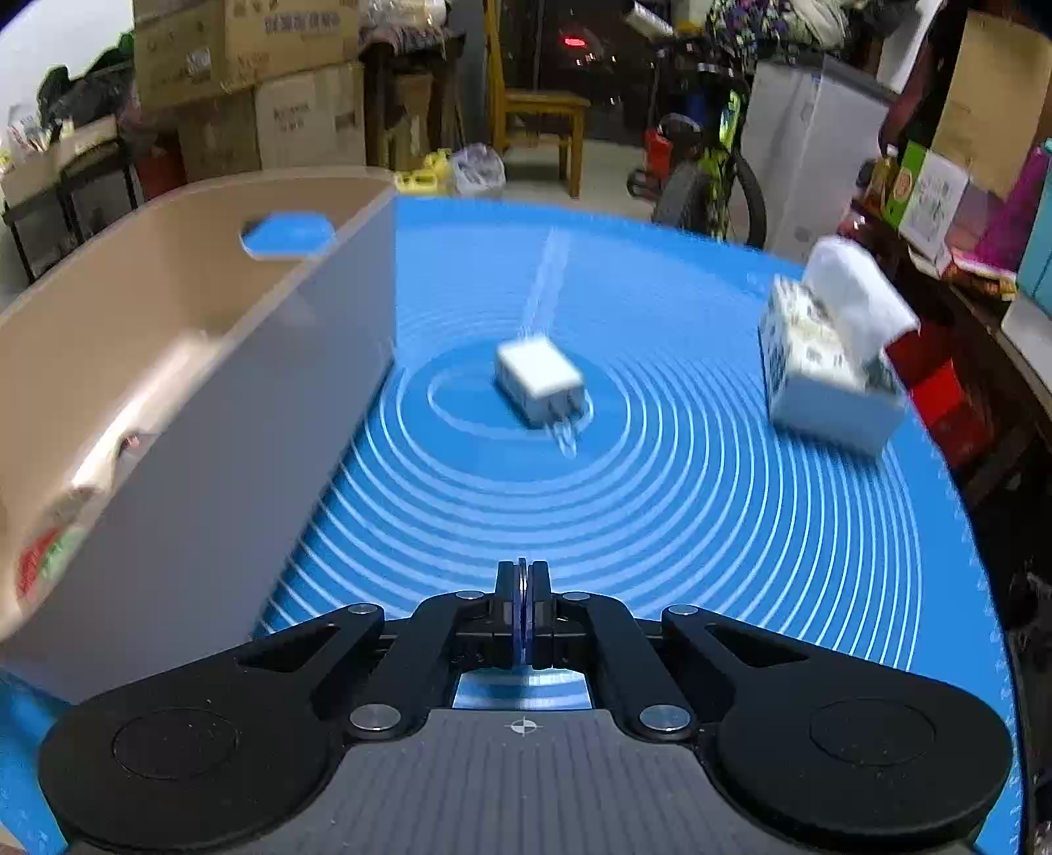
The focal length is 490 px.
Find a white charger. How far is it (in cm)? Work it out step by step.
Position in the image: (540, 379)
Edge pixels: (510, 341), (570, 421)
Size in the image = √((570 − 510)² + (421 − 341)²) = 100 px
Real size ≈ 6.0 cm
Distance from the camera = focal length × real size / size in the image = 490 × 6.0 / 100 = 29.4 cm
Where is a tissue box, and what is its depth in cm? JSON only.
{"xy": [829, 369], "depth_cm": 25.7}
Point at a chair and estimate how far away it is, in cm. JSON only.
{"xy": [539, 100], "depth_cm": 156.2}
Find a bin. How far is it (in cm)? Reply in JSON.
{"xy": [217, 421], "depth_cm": 12.7}
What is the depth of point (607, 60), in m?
2.226
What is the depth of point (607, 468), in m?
0.261
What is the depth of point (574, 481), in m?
0.254
